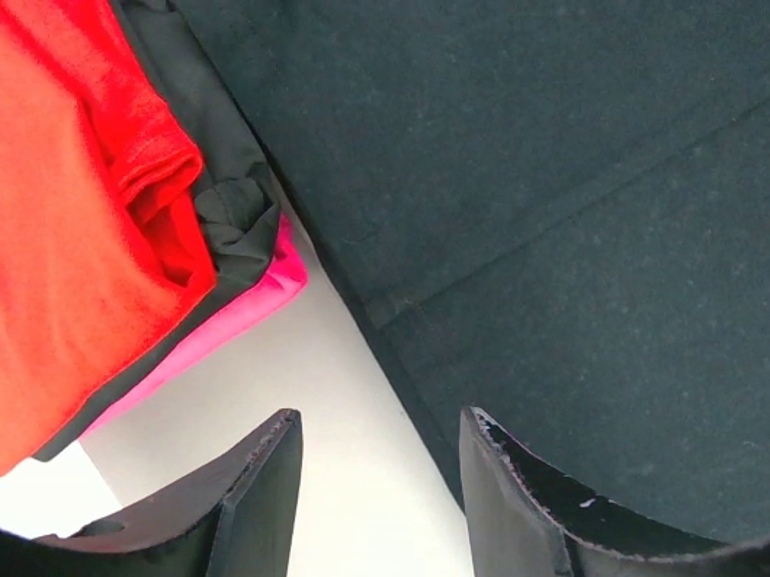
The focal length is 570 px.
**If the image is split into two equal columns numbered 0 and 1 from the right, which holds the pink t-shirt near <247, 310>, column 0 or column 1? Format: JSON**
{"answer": "column 1"}

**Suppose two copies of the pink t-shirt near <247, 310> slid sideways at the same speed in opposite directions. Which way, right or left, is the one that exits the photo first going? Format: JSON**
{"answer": "left"}

